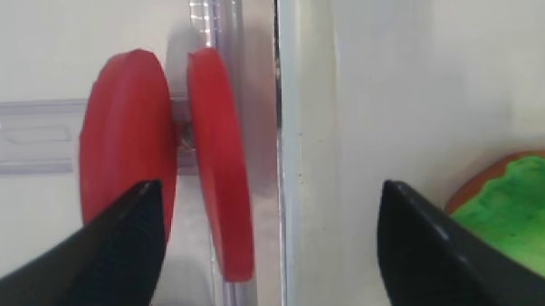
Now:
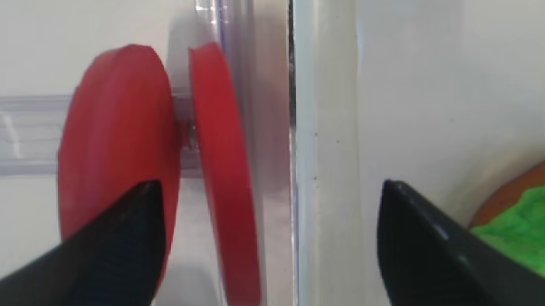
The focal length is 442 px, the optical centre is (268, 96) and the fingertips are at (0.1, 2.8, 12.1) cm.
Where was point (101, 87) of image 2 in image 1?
[114, 87]
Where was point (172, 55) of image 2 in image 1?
[169, 63]
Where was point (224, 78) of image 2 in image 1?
[221, 78]
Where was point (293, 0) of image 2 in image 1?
[278, 13]
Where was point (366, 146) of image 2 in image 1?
[346, 144]
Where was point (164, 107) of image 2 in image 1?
[164, 109]
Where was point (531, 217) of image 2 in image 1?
[492, 206]
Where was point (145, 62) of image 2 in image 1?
[149, 66]
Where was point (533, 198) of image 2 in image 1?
[493, 188]
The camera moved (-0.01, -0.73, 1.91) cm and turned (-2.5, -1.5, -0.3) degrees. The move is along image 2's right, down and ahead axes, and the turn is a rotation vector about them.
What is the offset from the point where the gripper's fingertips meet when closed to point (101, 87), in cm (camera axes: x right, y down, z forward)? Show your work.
Same point in image 1: (114, 87)
Lens distortion: small
Without the rotation = (114, 87) rotated by (2.5, 1.5, 0.3) degrees = (127, 67)
Shift in x = 127 - 101 = 26 px
Pixels from centre = 127 - 268 = -141 px
Depth = (focal length * move right - pixels from centre * move ahead) / shift = (442 * (-0.01) - (-141) * 1.91) / 26 = (-4.42 - (-269.31)) / 26 = 264.89 / 26 = 10.2 cm
Right of the camera = (x - centre x) * depth / focal length = (101 - 268) * 10.2 / 442 = -3.9 cm
Down from the camera = (y - centre y) * depth / focal length = (87 - 96) * 10.2 / 442 = -0.2 cm
Offset = (right, down, depth) - fingertips = (-3.9, -0.2, 10.2) - (0.1, 2.8, 12.1) = (-4.0, -3.0, -1.9) cm
Between the fingers? no
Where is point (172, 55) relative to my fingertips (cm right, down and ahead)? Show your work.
Same point in image 1: (169, 63)
Lens distortion: small
Without the rotation = (169, 63) rotated by (2.5, 1.5, 0.3) degrees = (181, 43)
Shift in y = 43 - 55 = -12 px
Pixels from centre = 43 - 96 = -53 px
Depth = (focal length * move down - pixels from centre * move ahead) / shift = (442 * (-0.73) - (-53) * 1.91) / (-12) = (-322.66 - (-101.23)) / (-12) = -221.43 / (-12) = 18.5 cm
Right of the camera = (x - centre x) * depth / focal length = (172 - 268) * 18.5 / 442 = -4.0 cm
Down from the camera = (y - centre y) * depth / focal length = (55 - 96) * 18.5 / 442 = -1.7 cm
Offset = (right, down, depth) - fingertips = (-4.0, -1.7, 18.5) - (0.1, 2.8, 12.1) = (-4.1, -4.5, 6.4) cm
Between the fingers? no
